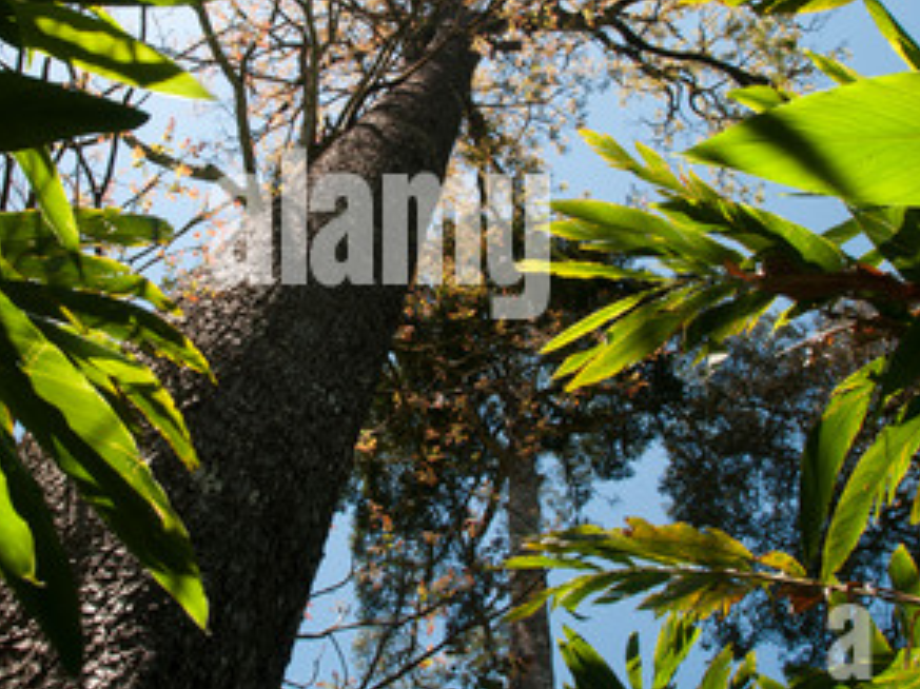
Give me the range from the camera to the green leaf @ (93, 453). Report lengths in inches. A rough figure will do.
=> 29
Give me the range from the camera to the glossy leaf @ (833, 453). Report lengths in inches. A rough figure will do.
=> 37
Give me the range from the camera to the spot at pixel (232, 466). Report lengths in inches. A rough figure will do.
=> 49
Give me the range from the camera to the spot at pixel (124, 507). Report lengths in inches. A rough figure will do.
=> 29
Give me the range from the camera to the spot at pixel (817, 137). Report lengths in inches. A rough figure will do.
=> 21
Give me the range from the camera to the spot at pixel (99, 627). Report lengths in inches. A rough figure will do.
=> 40
